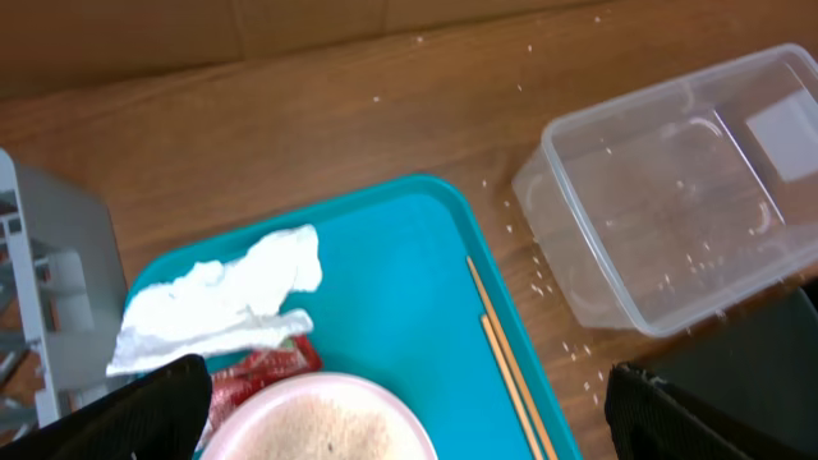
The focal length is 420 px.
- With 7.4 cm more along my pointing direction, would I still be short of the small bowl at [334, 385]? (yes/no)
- Yes.
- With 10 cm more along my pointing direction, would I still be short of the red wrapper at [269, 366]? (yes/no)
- Yes.
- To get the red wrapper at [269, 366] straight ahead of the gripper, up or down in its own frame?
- Down.
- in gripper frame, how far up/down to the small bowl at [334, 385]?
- 18.1 cm down.
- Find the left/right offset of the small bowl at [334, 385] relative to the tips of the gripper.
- 6.0 cm to the left.
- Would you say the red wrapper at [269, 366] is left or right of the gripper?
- Left.
